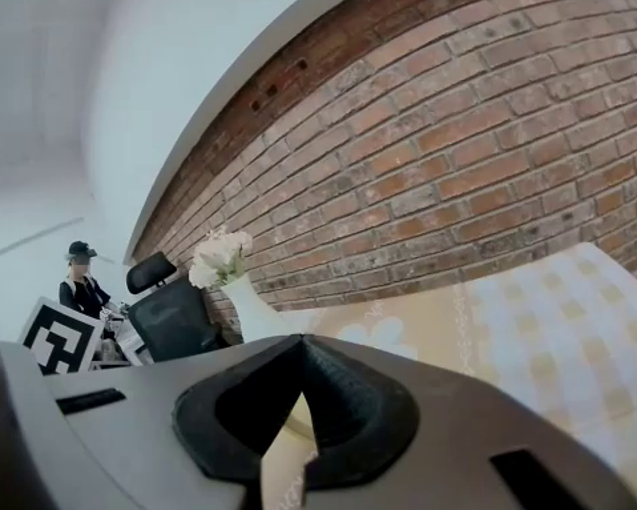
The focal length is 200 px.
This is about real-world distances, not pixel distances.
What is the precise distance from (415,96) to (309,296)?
0.717 metres

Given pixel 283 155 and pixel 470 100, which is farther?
pixel 283 155

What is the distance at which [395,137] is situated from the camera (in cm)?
43.0

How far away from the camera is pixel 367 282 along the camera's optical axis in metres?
0.638

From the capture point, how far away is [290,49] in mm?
406

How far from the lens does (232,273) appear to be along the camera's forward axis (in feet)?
1.127

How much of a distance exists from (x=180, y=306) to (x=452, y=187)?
1401 millimetres

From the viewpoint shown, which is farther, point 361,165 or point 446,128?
point 361,165

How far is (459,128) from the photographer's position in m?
0.360

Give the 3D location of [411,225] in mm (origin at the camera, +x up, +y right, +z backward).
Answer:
(74, 247, -508)

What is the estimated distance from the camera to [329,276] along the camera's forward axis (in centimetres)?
69.2

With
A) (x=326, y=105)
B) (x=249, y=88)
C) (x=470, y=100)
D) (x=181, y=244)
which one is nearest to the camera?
(x=470, y=100)

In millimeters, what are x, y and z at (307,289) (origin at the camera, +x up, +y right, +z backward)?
(-133, -40, -764)

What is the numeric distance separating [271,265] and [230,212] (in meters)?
0.283

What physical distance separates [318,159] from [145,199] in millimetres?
960

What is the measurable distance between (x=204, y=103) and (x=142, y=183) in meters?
0.660

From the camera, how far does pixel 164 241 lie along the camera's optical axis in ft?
3.925

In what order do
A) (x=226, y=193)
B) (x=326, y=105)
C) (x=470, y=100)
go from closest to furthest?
1. (x=470, y=100)
2. (x=326, y=105)
3. (x=226, y=193)

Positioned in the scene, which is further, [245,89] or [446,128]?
[245,89]

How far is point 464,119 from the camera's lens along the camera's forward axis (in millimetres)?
346

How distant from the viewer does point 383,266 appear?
0.591 m

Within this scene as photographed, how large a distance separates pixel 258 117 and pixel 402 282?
688 millimetres

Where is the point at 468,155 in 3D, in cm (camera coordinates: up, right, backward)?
(22.2, 35.4, -37.8)
